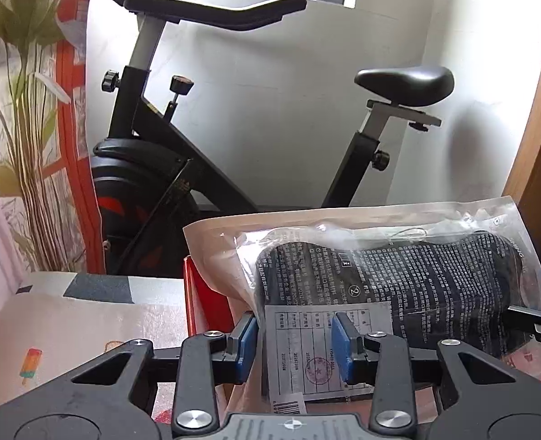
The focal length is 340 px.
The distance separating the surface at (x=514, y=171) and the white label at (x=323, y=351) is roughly 26.2 inches.
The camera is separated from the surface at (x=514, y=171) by 22.4 inches.
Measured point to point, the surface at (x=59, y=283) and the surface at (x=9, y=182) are 6.7 inches apart.
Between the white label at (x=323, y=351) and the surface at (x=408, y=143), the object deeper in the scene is the surface at (x=408, y=143).
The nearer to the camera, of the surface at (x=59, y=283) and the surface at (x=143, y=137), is the surface at (x=59, y=283).
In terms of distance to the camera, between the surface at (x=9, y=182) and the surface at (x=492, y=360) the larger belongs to the surface at (x=9, y=182).
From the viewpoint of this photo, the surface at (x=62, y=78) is 19.1 inches away.
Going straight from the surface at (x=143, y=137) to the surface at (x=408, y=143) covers 33.1 inches.
